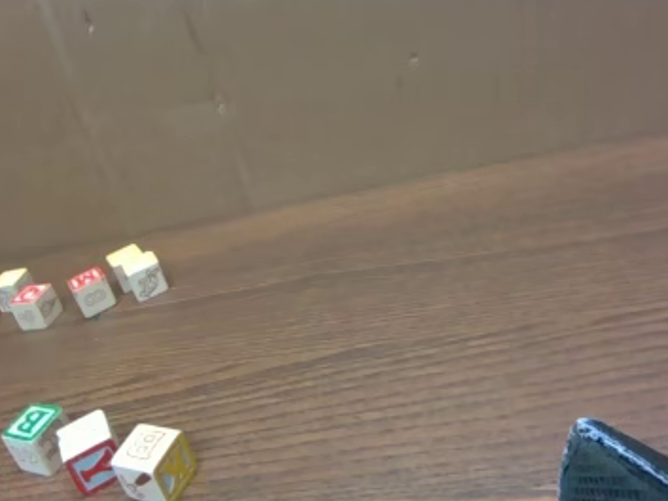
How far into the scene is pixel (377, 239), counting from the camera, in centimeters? About 53.7 centimetres.
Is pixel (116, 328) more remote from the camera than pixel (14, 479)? yes
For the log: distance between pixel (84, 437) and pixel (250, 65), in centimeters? Looks like 37.3 centimetres.
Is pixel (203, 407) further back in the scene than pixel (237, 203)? no
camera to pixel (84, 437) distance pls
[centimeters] Somewhere near 34.6 centimetres.
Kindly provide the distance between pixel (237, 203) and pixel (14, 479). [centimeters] 35.4 centimetres or so.
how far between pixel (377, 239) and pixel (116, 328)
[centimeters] About 23.5 centimetres apart.
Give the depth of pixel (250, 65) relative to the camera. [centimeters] Its depth is about 57.6 centimetres.
